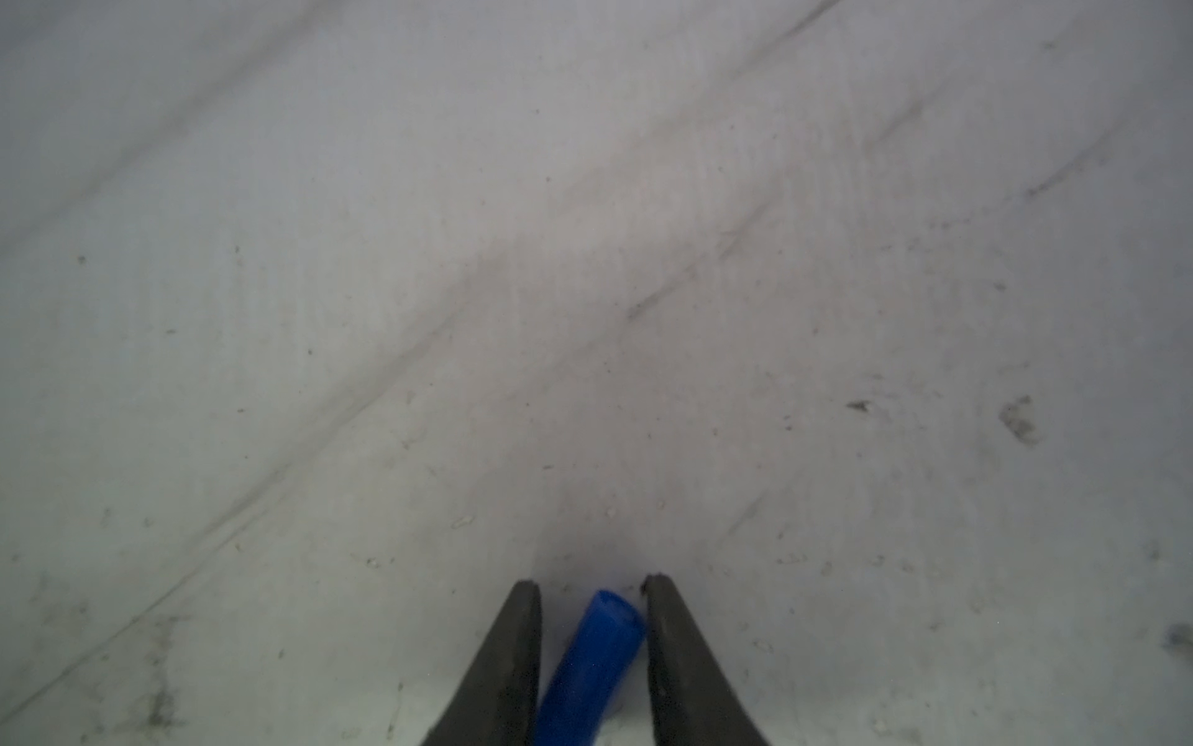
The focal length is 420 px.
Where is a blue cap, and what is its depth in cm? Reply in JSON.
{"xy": [594, 659], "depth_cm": 8.7}
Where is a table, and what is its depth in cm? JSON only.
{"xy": [581, 258], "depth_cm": 10.6}
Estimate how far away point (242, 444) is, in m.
0.10
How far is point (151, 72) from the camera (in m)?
0.12
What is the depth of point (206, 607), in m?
0.10
